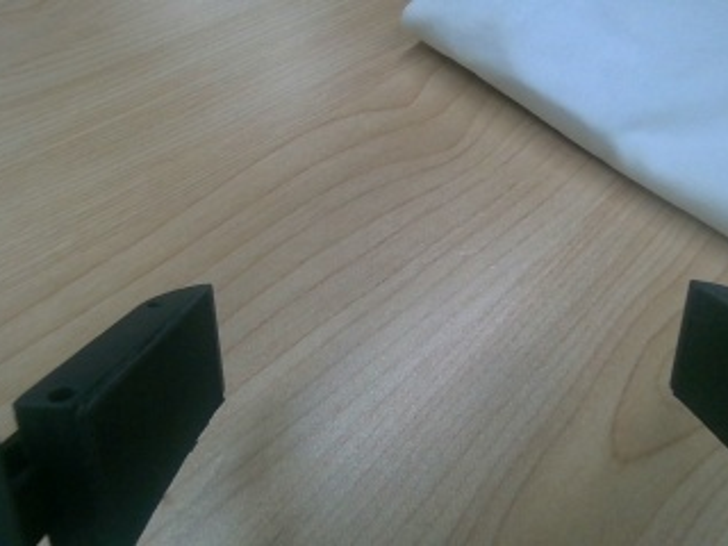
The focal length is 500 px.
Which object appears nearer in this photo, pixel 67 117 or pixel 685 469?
pixel 685 469

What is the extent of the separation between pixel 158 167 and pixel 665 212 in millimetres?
160

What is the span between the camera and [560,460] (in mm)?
111

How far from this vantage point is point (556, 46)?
0.496ft

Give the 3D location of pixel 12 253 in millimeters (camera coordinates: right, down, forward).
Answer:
(-100, -6, 146)

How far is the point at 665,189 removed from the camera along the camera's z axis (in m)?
0.140

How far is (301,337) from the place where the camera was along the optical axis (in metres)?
0.129

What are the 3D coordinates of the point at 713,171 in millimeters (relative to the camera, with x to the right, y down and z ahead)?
(99, -29, 133)

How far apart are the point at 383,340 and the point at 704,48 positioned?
135 millimetres

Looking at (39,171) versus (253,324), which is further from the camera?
(39,171)

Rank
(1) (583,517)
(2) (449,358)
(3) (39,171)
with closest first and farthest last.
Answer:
1. (1) (583,517)
2. (2) (449,358)
3. (3) (39,171)

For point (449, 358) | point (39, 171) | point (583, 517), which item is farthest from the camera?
point (39, 171)

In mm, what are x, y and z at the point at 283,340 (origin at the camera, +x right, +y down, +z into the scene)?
(-21, 17, 129)

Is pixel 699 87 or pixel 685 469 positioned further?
pixel 699 87

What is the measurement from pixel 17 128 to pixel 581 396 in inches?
7.71

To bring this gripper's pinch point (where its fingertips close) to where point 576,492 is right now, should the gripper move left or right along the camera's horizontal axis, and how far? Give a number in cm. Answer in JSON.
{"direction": "right", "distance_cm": 3.1}

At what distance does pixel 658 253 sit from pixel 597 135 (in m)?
0.040

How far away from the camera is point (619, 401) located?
117 millimetres

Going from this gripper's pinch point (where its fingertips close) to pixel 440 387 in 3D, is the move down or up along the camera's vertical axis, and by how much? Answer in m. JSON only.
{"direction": "down", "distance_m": 0.021}

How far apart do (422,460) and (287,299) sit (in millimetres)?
54

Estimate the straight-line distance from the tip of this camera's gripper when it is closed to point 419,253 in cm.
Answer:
3.1

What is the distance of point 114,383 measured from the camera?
0.212 ft

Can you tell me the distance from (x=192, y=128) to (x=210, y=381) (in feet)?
0.362

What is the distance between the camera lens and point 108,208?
0.504 ft

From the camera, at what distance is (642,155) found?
0.460 ft

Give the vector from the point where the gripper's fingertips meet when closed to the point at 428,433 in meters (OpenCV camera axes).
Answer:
(-0.001, 0.030, 0.003)

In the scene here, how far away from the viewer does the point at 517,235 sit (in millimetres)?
143
